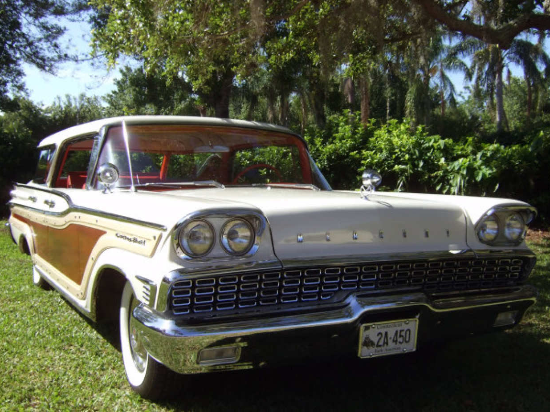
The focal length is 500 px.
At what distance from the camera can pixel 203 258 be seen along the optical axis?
2034 millimetres

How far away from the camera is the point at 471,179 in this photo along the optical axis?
699 cm

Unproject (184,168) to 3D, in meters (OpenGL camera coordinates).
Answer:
(-0.60, 0.25, -3.33)

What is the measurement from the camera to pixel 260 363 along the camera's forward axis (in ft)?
6.93

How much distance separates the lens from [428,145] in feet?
25.1

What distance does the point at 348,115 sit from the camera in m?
9.40

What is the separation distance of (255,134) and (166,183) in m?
0.90

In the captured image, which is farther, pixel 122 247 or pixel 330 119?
pixel 330 119

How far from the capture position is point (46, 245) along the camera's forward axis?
12.3ft

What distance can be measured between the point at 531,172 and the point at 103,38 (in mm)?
6743

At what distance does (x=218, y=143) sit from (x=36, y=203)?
5.50 feet

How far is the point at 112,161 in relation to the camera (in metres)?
3.11

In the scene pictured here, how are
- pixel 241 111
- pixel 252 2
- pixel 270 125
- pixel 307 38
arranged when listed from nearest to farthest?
pixel 270 125
pixel 252 2
pixel 307 38
pixel 241 111

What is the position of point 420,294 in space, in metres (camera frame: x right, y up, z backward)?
(0.68, -0.42, -2.35)

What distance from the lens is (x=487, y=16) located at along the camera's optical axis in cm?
702

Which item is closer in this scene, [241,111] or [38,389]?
[38,389]

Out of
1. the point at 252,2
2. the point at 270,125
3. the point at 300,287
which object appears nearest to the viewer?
the point at 300,287

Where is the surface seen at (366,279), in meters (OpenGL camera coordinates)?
(0.43, -0.35, -2.36)

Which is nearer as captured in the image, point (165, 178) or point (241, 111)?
point (165, 178)

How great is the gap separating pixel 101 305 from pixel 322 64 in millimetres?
5717

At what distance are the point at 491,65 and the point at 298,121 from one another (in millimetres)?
14656

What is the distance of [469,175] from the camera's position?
6.98m

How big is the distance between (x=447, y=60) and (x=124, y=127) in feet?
128
